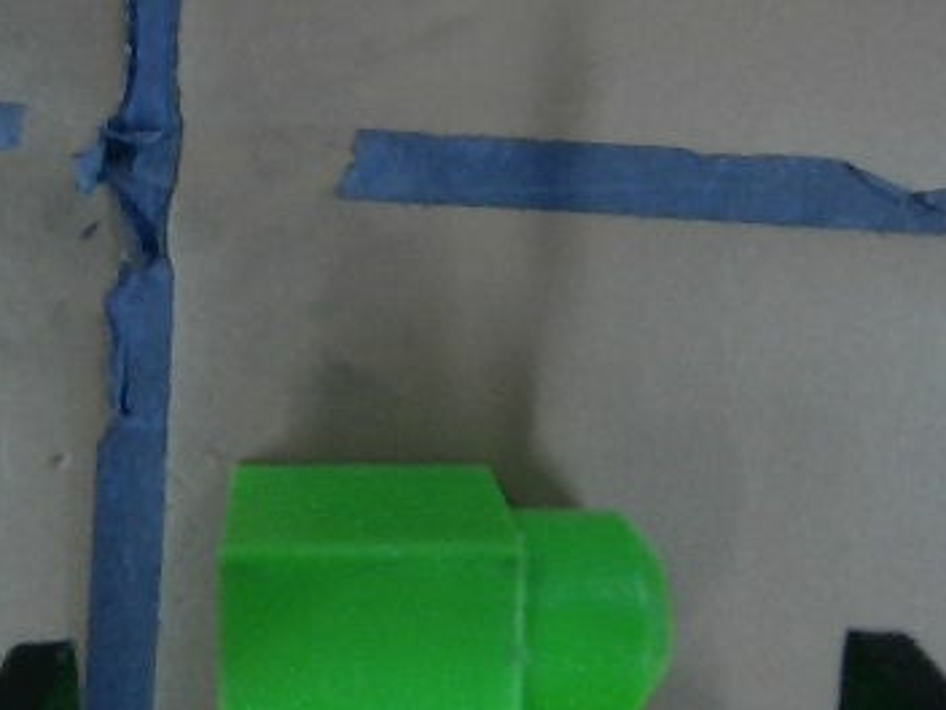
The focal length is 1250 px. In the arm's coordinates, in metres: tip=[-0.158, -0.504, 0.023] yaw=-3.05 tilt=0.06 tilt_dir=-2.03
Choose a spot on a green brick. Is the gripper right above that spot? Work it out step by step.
Green brick: at (393, 657)
Where the gripper would land: (452, 665)
Offset right in the image ≈ -0.008 m
Offset up in the image ≈ 0.004 m
Image right, in the arm's axes = (cos(yaw), sin(yaw)) = (cos(-3.05), sin(-3.05)) = (-0.996, -0.091)
Image up, in the arm's axes = (-sin(yaw), cos(yaw)) = (0.091, -0.996)
Move = offset right * image right + offset up * image up = -0.008 * (-0.996, -0.091) + 0.004 * (0.091, -0.996) = (0.008, -0.003) m
Target = tip + move = (-0.158, -0.504) + (0.008, -0.003) = (-0.150, -0.507) m
Length of the move = sqrt(0.008^2 + (-0.003)^2) = 0.009 m
Lined up (within 0.02 m)? 0.009 < 0.02, so yes
